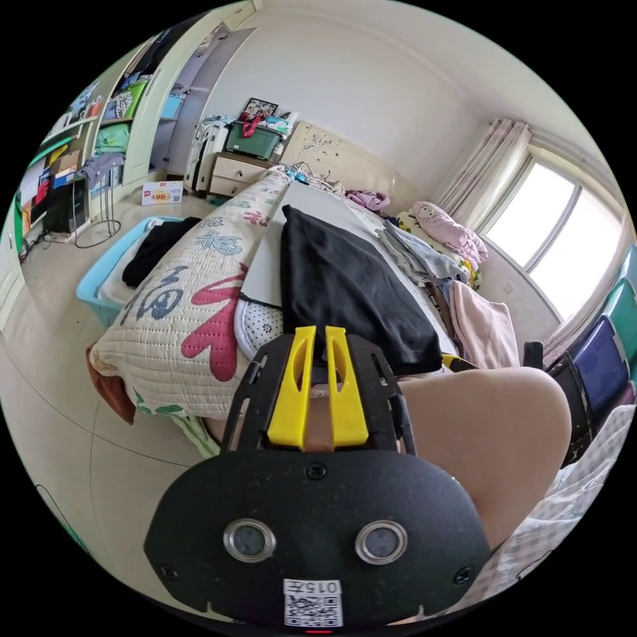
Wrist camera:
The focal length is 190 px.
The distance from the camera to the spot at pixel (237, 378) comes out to 19.0 cm.
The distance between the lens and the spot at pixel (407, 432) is 6.0 cm.
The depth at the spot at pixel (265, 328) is 21.0 cm.
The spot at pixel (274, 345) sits 10.1 cm from the camera.
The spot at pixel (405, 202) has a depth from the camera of 220.1 cm.
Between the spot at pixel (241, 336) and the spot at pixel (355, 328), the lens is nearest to the spot at pixel (241, 336).
